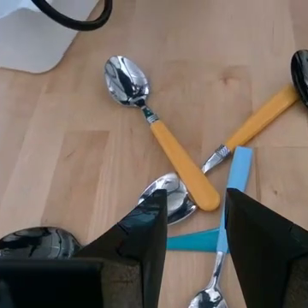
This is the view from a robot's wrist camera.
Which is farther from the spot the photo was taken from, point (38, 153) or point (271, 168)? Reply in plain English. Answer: Point (38, 153) is deeper.
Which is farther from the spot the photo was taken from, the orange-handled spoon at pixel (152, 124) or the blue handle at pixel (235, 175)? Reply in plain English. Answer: The orange-handled spoon is deeper.
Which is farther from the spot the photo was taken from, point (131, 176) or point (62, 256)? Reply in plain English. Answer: Point (131, 176) is deeper.
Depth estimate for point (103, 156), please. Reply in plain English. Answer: I'd estimate 26.8 centimetres.
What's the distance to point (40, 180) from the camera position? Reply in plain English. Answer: Estimated at 27.0 centimetres.
